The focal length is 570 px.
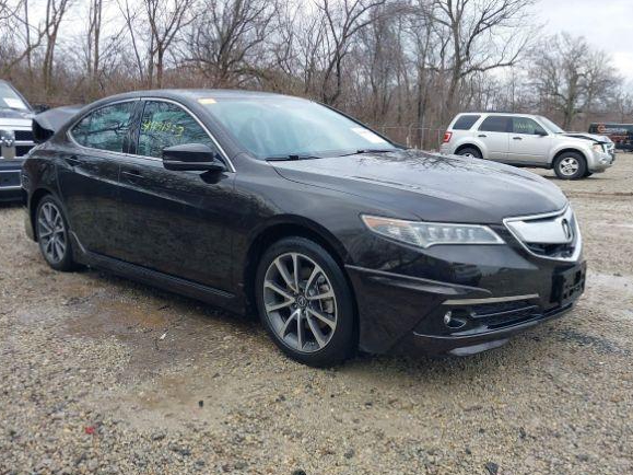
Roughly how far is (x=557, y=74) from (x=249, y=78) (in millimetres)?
42645

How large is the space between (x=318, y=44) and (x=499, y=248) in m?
21.6

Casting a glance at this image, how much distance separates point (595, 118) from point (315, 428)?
62.5 m

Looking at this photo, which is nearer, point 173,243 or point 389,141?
point 173,243

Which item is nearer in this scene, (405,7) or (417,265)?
(417,265)

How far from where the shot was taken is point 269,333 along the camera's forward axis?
3429mm

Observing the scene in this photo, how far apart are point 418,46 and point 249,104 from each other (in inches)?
1166

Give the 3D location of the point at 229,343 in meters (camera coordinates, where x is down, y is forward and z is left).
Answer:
(0.66, 3.56, 0.55)

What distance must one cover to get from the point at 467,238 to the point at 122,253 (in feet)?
8.57

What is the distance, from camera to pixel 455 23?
115 feet

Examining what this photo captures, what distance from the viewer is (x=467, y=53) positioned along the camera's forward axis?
35.1m

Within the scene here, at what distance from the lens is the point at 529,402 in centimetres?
290

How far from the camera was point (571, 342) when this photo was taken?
142 inches

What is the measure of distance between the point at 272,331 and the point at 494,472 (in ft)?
4.88

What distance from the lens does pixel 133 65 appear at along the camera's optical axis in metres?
20.9

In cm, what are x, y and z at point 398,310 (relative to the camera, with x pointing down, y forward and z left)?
(36, 282, -40)

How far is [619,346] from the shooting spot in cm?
358

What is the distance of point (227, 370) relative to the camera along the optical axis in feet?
10.5

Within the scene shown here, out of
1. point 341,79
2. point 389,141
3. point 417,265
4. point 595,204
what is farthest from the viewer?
point 341,79

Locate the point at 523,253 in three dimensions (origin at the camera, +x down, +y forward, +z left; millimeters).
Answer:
(79, 2868, -1028)

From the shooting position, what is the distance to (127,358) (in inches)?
132

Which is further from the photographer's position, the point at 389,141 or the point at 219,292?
the point at 389,141

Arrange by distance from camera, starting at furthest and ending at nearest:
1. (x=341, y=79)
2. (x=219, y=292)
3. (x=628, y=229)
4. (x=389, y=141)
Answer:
(x=341, y=79), (x=628, y=229), (x=389, y=141), (x=219, y=292)
